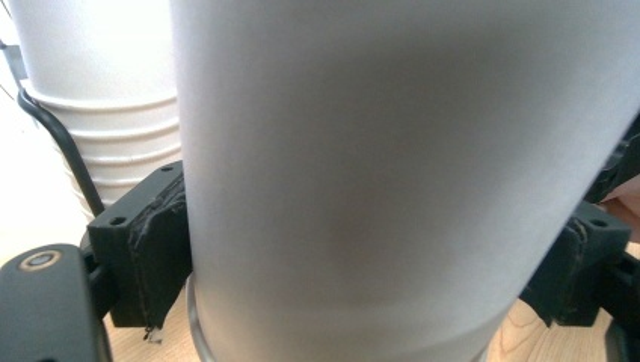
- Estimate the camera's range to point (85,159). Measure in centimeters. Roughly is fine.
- About 17 cm from the camera.
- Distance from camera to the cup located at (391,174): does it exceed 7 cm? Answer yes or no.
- No.
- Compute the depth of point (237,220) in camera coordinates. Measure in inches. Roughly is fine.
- Its depth is about 2 in.
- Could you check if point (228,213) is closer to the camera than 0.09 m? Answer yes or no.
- Yes.
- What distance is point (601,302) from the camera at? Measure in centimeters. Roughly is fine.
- The camera is 7 cm from point (601,302).
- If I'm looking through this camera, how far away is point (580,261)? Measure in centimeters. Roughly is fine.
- Around 7 cm.
